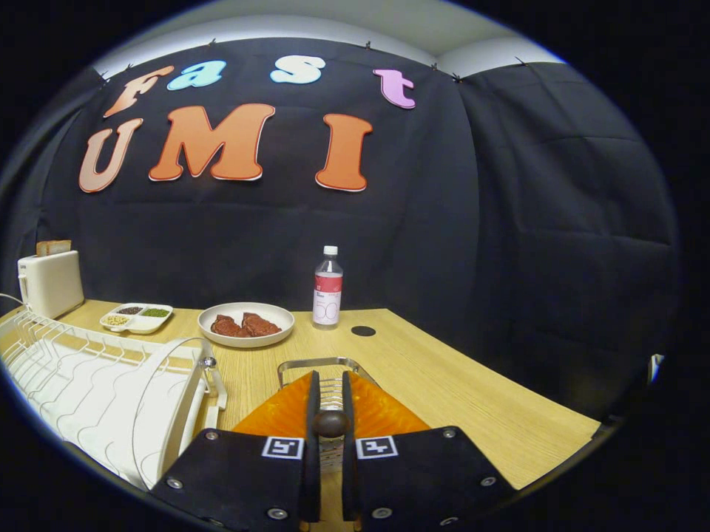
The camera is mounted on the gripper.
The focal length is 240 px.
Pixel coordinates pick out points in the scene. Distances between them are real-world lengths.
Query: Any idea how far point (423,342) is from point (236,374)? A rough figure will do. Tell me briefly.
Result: Straight line: 0.33 metres.
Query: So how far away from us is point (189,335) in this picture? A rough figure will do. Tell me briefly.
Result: Estimated at 0.34 metres.
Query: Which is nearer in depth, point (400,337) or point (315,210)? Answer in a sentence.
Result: It's point (400,337).
